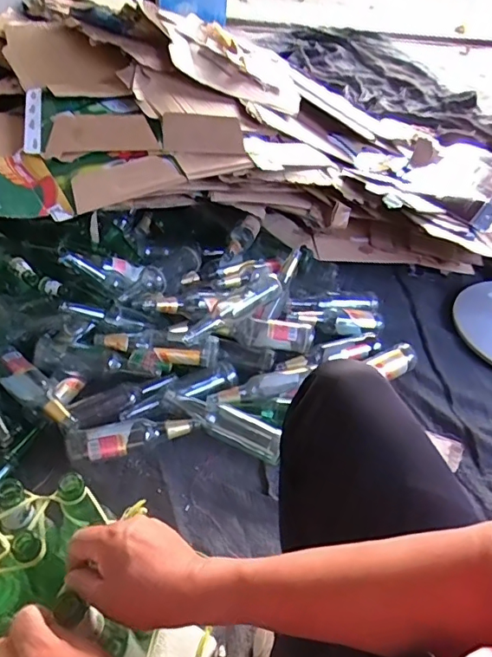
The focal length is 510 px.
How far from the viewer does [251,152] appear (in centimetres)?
125.4

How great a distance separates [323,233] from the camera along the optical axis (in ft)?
4.476

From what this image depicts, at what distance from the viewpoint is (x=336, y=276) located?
1.343 m

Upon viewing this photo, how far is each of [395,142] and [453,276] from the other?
531 millimetres

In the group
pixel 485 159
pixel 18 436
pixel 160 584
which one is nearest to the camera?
pixel 160 584

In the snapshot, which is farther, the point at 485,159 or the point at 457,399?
the point at 485,159

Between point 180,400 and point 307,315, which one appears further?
point 307,315

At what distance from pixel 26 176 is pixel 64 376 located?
44.1cm

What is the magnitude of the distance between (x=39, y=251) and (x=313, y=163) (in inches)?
29.65

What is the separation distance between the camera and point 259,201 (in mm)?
1312

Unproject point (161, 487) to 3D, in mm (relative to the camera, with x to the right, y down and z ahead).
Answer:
(-160, 302, 959)

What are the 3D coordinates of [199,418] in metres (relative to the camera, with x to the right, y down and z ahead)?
(-0.093, 0.179, 1.011)

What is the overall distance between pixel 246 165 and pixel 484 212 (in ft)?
2.303

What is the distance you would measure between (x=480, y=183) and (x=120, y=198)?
104.6 centimetres

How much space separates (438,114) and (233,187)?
1496mm

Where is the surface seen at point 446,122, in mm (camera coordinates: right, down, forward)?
(856, -878, 2159)

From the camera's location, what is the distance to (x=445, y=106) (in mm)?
2400

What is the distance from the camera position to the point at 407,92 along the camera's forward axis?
96.58 inches

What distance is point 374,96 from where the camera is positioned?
2423 mm

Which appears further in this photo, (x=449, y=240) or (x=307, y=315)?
(x=449, y=240)

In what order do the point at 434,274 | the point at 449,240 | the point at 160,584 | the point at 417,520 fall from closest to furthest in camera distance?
the point at 160,584, the point at 417,520, the point at 449,240, the point at 434,274

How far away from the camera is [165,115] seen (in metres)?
1.203

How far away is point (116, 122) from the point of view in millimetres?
1163
